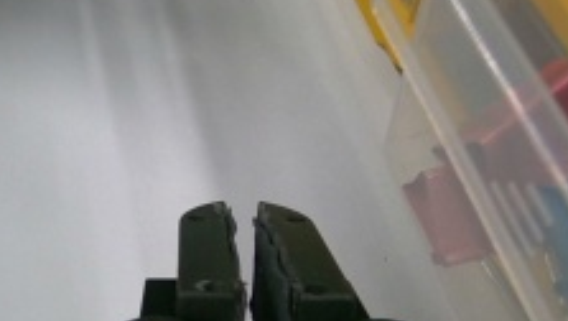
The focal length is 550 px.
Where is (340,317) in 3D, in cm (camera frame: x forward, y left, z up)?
(7.8, -0.8, -2.2)

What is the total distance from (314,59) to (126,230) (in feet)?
0.51

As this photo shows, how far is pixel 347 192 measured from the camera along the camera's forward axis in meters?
0.31

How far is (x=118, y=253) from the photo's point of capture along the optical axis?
0.28 m

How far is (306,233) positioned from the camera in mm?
103

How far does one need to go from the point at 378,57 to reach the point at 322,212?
0.365ft

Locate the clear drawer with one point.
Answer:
[462, 52]

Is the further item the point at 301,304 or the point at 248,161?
the point at 248,161

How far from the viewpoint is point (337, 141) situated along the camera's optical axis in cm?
32.2

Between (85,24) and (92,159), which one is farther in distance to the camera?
(85,24)

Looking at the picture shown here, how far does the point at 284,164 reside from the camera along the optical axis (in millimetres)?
313

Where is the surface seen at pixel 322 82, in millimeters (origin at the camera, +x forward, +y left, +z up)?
(343, -21, 46)

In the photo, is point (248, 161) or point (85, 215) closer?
point (85, 215)

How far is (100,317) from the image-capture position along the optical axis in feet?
0.86

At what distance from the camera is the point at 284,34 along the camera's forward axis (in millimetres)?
362

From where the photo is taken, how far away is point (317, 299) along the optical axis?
0.08 meters

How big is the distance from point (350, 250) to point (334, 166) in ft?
0.16

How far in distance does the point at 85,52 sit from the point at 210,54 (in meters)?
0.08
